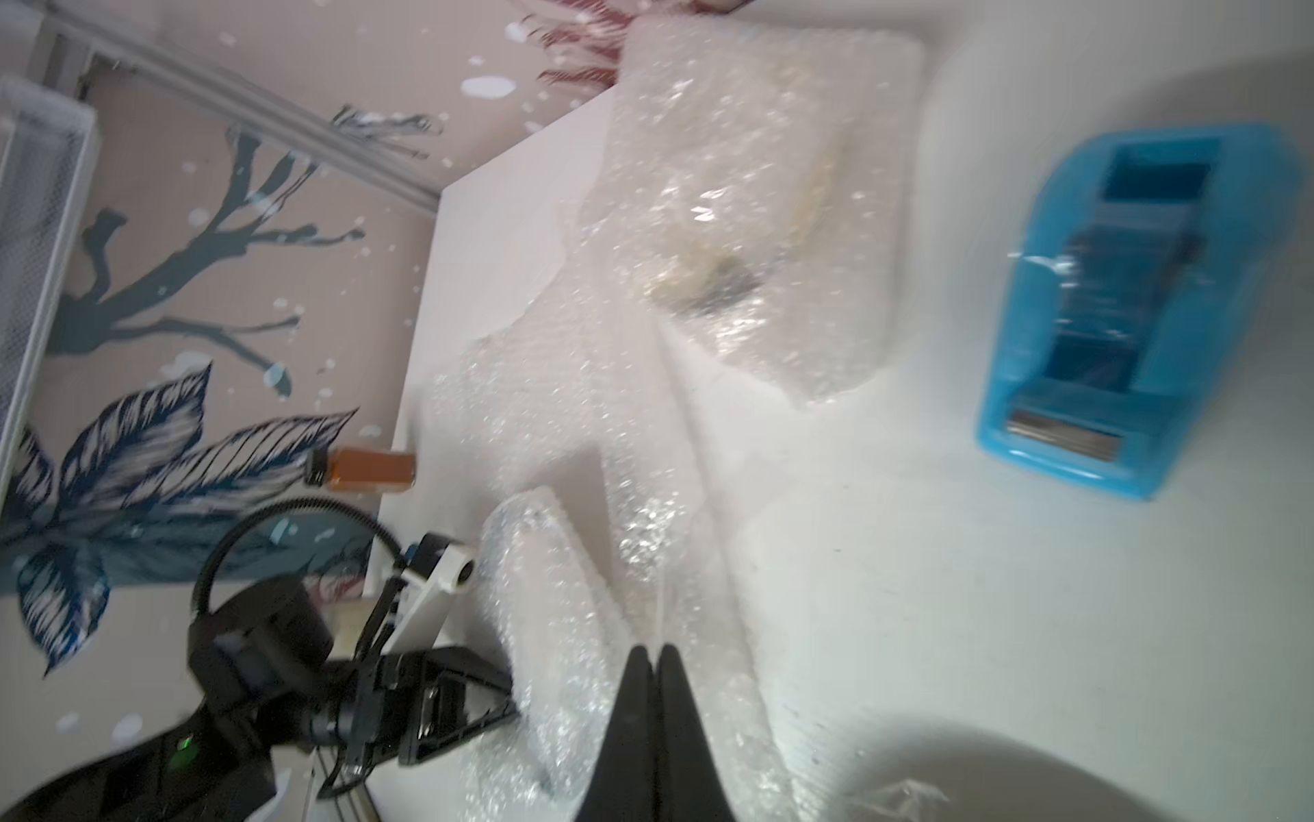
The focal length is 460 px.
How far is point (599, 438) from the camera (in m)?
0.340
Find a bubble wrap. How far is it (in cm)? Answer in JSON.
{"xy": [741, 215], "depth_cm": 23.0}
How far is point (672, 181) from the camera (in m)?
0.262
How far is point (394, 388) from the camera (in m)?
0.710
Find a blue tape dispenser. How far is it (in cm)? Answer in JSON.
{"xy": [1161, 218], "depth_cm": 12.3}
